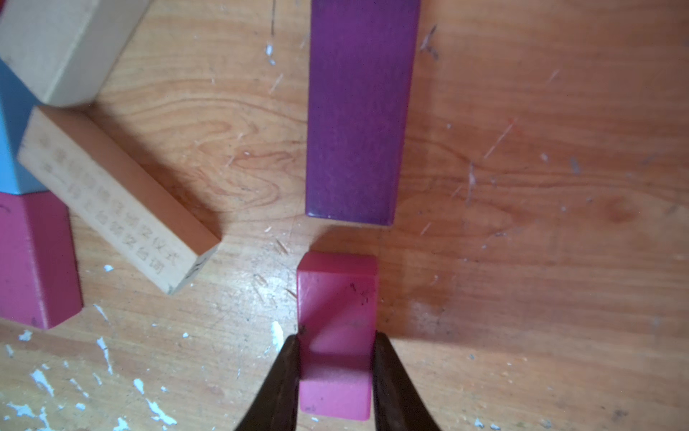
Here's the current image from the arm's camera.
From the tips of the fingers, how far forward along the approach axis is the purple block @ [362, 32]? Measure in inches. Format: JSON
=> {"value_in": 0.6}
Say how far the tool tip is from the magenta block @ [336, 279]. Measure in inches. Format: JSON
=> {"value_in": 1.3}
